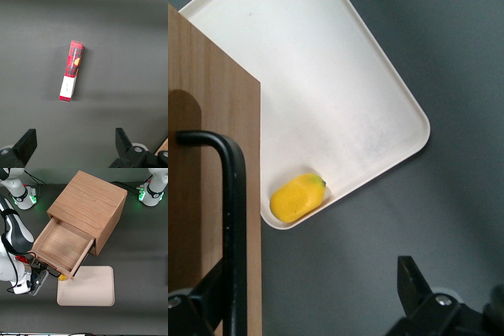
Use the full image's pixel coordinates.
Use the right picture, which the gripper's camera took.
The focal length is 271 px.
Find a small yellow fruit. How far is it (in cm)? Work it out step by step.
Location: (297, 197)
Opposite edges: (273, 214), (323, 181)
Apparent size = √((323 - 273)² + (214 - 181)²) = 60 px
Real size ≈ 8.1 cm
Depth = focal length × real size / apparent size = 271 × 8.1 / 60 = 36.6 cm
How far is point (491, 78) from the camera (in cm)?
34.5
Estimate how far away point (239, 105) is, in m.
0.199
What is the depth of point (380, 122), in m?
0.373
